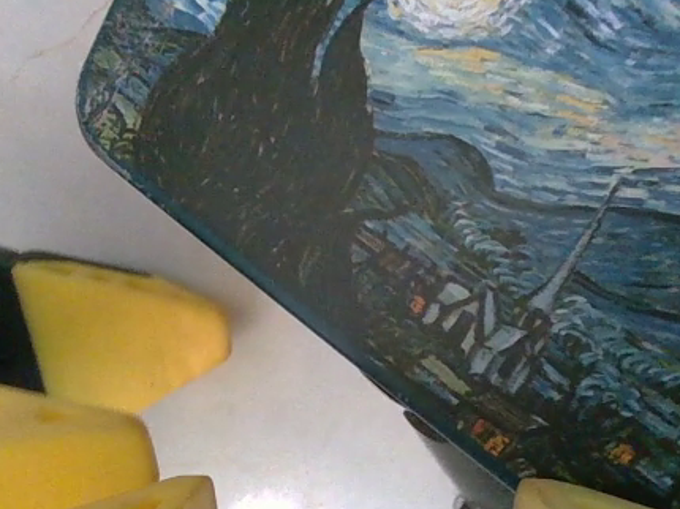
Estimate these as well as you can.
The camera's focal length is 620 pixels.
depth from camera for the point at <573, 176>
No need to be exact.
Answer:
0.08 metres
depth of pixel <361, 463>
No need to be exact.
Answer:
0.18 metres
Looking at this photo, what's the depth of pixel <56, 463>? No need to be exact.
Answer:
0.09 metres
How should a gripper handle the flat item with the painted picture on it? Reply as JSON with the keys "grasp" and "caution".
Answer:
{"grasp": "close the fingers gently on its edge", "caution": "avoid scraping the printed surface"}
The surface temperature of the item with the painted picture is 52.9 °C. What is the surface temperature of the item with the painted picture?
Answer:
52.9 °C
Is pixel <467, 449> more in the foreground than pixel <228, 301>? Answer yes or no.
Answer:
yes
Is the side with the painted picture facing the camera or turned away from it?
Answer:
Facing the camera
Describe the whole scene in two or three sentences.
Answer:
A dark blue-green object with rounded corners, printed with a swirling night-sky painting, is seen over a pale surface. Yellow gripper fingers show at the left and along the bottom edge. The painting includes a tall dark tree and a village with a pointed steeple.
